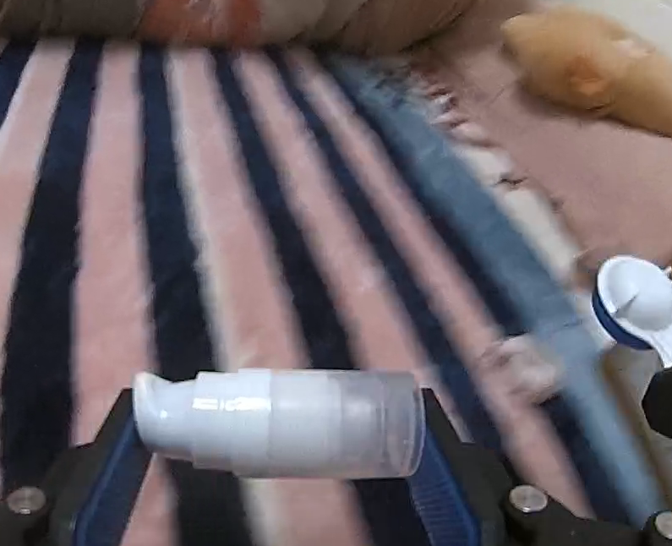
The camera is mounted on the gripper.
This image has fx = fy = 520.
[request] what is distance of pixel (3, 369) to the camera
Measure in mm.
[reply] 186 millimetres.
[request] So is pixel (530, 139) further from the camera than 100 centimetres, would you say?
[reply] No.
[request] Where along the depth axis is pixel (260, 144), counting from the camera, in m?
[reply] 0.396 metres.
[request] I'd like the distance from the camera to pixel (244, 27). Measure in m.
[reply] 0.506 metres.
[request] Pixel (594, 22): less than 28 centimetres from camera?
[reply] No.
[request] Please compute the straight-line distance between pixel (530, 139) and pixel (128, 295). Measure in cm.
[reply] 42.8 centimetres.
